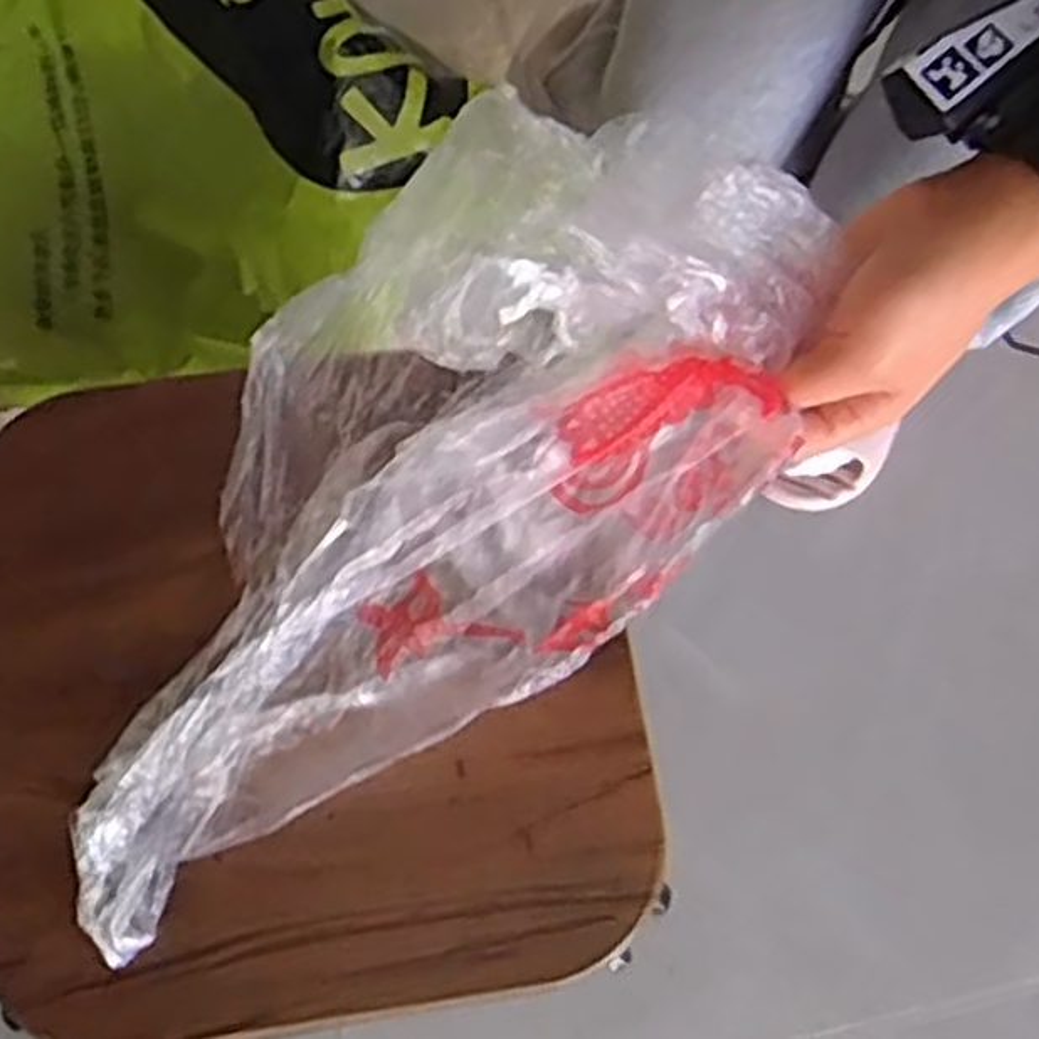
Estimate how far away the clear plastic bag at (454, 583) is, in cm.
43.0
